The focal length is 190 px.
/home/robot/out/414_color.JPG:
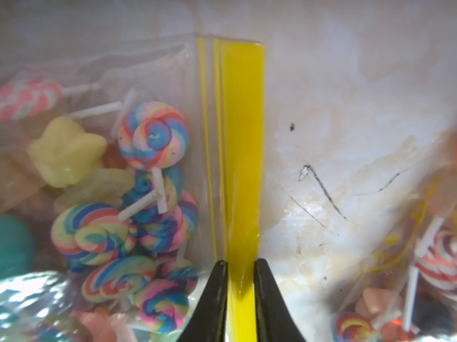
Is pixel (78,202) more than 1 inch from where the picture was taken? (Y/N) Y.
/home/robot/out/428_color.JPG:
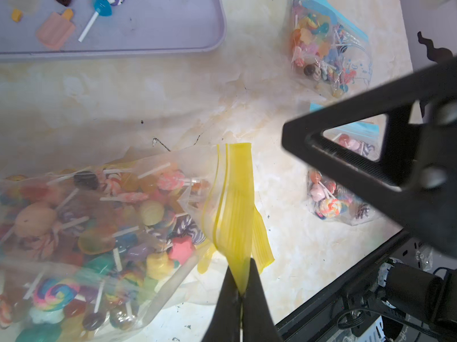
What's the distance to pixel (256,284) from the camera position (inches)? 3.0
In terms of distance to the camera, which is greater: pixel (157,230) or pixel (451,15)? pixel (451,15)
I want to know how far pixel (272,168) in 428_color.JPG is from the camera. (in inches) 9.6
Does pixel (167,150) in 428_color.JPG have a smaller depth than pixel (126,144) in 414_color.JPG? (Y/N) N.
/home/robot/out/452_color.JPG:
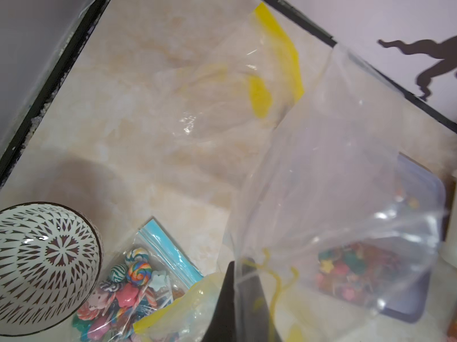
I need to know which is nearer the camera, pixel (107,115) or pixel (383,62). pixel (107,115)
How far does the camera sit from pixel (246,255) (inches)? 11.2
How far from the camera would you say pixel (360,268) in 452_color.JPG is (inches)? 13.0
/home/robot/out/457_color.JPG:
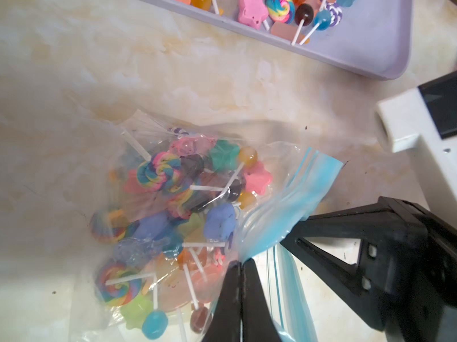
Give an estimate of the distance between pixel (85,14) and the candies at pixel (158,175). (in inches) 4.1
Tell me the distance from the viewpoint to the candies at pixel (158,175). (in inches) 5.2
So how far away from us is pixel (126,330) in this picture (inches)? 5.1
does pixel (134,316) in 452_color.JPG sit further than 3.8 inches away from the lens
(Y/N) Y.
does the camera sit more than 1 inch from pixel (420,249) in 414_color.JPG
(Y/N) Y.
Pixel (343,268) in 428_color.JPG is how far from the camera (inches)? 11.1
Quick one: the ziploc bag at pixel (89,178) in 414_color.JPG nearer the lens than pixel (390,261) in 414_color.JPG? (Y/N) Y.
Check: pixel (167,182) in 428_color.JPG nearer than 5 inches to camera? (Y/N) N.
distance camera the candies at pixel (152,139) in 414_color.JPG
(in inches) 3.0
